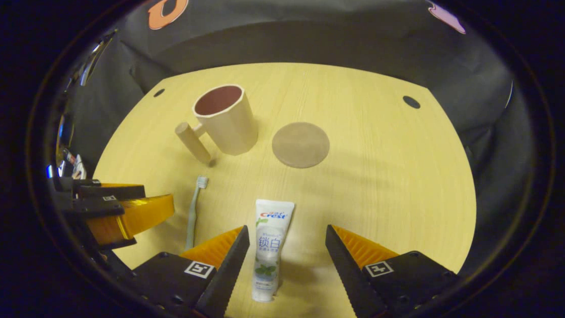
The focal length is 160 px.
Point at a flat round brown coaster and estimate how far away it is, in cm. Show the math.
Pixel: (300, 144)
Endpoints: (271, 145), (330, 145)
Apparent span = 330 − 271 = 59 px
True span ≈ 8.8 cm
Distance = focal length × true span ÷ apparent span = 160 × 8.8 ÷ 59 = 23.9 cm
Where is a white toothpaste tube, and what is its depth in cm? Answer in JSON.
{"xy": [269, 247], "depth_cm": 15.5}
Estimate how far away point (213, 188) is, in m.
0.216
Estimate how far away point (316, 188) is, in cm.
20.7
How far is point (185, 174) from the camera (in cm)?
23.2
